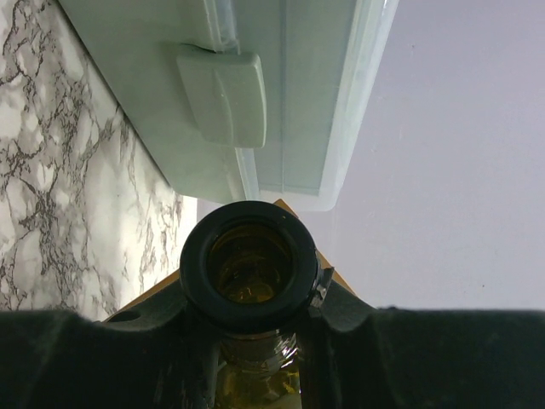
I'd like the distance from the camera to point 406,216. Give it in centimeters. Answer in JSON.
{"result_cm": 55.1}
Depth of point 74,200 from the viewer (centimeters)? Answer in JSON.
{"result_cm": 25.4}
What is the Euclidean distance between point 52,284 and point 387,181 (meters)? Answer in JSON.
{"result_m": 0.469}
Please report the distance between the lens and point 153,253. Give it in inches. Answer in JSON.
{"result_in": 16.1}
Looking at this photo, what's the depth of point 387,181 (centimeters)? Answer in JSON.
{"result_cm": 54.2}
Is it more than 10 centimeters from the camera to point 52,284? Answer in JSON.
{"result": true}
